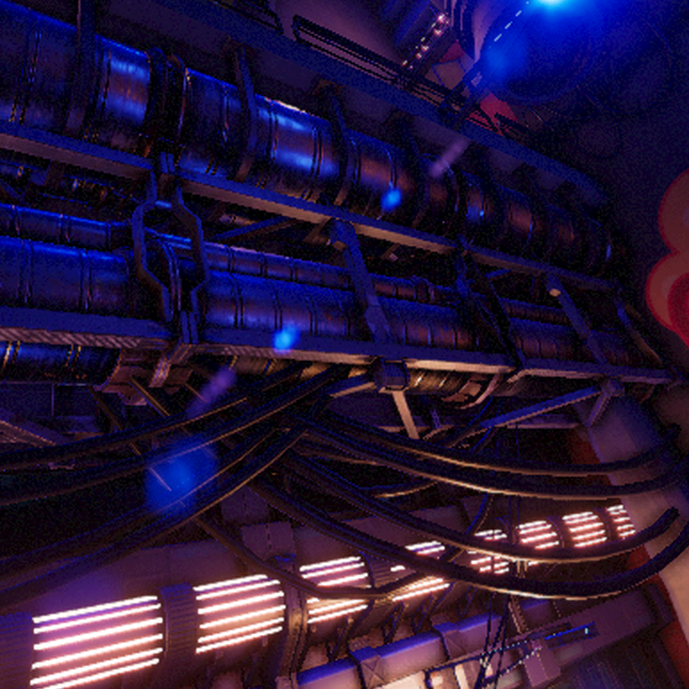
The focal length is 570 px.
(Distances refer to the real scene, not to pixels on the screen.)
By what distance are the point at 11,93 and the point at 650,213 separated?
12536mm

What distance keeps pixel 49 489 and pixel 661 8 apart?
49.0ft

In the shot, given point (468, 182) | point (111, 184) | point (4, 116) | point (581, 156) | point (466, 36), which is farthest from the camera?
point (581, 156)

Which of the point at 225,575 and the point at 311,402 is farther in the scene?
the point at 225,575

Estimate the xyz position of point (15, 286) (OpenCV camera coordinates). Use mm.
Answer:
(-2826, -524, 4884)

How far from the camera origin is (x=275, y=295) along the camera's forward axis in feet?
21.6

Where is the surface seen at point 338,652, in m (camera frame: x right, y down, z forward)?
(-0.10, 4.57, 9.50)

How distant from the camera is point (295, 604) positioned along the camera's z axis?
8.59 metres

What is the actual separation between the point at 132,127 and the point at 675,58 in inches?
460

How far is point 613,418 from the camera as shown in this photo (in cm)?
1152

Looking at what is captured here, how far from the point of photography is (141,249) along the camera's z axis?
216 inches

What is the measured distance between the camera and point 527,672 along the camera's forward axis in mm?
10913

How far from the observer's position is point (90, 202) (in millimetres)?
7921

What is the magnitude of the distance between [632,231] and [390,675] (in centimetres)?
1022

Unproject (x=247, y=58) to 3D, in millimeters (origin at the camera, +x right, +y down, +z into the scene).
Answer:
(-1349, -3966, 7377)

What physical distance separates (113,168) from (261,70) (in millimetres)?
3001

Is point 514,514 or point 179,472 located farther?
point 514,514

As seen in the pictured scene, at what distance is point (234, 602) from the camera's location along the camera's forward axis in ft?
26.7

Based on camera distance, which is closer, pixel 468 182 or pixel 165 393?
pixel 165 393

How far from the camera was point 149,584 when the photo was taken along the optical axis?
8175 mm

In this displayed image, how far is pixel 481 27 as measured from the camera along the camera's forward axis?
36.8 feet

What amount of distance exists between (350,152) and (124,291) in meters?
3.81

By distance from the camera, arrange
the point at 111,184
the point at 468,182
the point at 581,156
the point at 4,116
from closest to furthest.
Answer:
the point at 4,116
the point at 111,184
the point at 468,182
the point at 581,156
